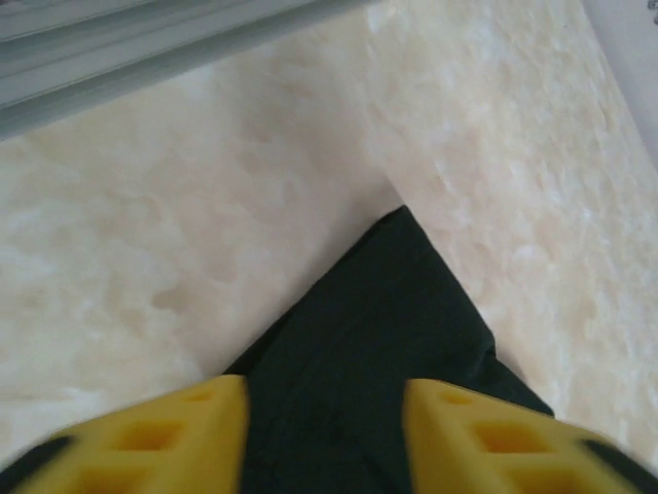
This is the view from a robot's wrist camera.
[request] gap between jaw tips and the dark fabric at (x=389, y=318)?
[reply] 10.3 cm
